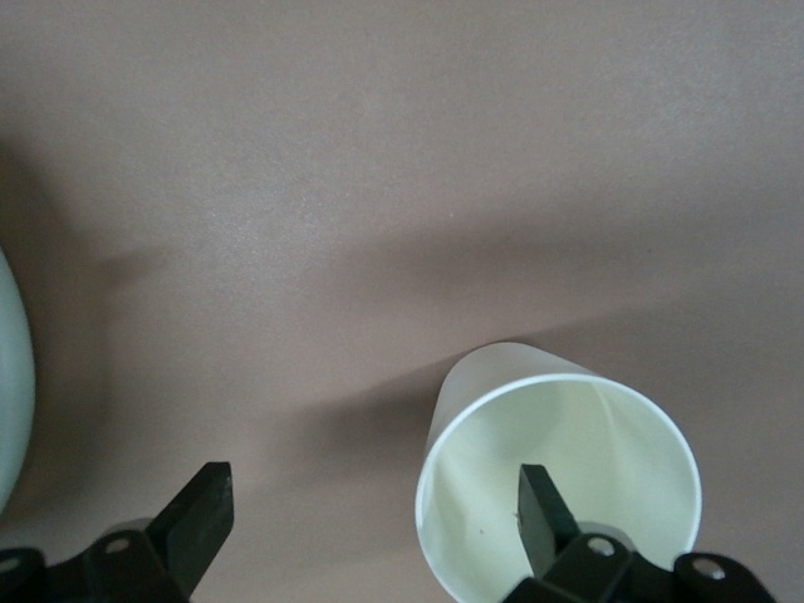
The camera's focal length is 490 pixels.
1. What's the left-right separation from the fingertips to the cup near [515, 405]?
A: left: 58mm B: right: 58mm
B
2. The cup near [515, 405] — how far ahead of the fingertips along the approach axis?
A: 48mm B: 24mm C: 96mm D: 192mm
A
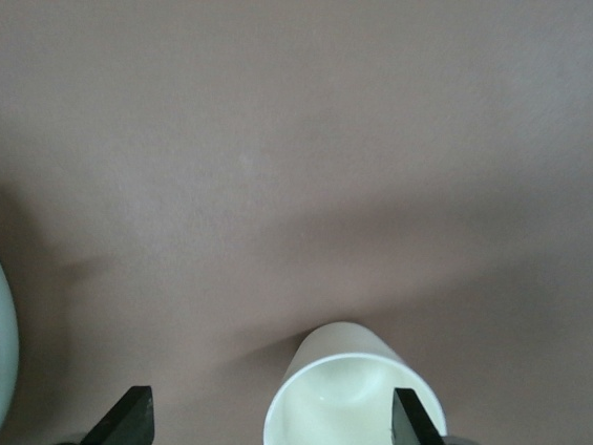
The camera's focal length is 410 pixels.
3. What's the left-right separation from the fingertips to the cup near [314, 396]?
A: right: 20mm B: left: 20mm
A
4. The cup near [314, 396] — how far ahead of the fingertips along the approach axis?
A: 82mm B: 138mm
A
